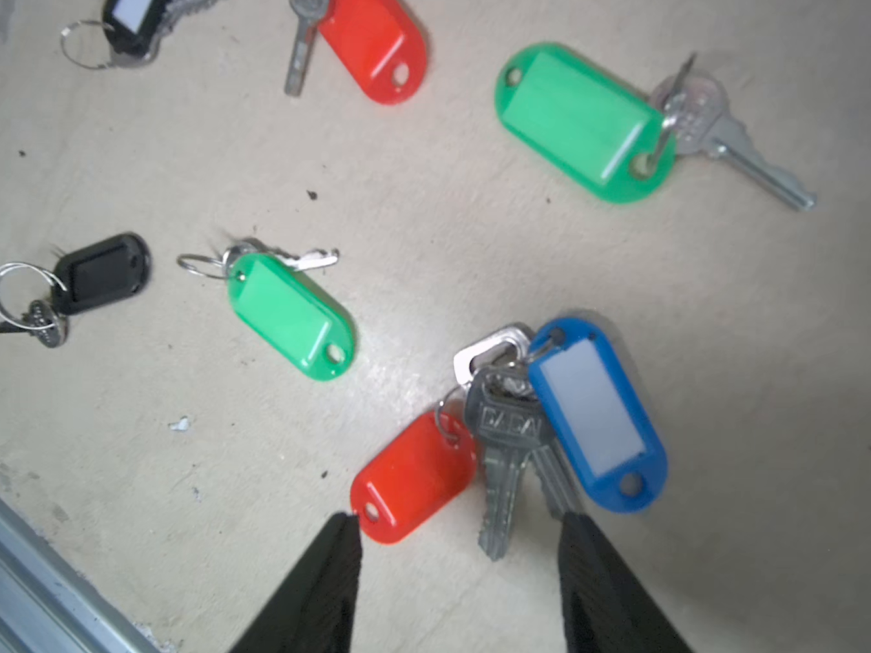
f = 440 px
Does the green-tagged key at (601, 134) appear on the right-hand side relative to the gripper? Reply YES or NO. YES.
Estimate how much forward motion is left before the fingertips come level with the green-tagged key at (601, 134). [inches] 1.9 in ahead.
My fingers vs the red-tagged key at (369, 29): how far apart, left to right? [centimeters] Roughly 2.6 cm to the left for the red-tagged key at (369, 29).
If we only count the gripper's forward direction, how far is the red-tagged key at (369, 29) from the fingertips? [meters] 0.079 m in the pointing direction.
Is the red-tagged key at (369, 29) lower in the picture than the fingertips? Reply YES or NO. NO.
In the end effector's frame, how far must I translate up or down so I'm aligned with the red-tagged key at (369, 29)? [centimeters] The up/down offset of the red-tagged key at (369, 29) from the tool axis, in gripper coordinates, is 9.6 cm up.
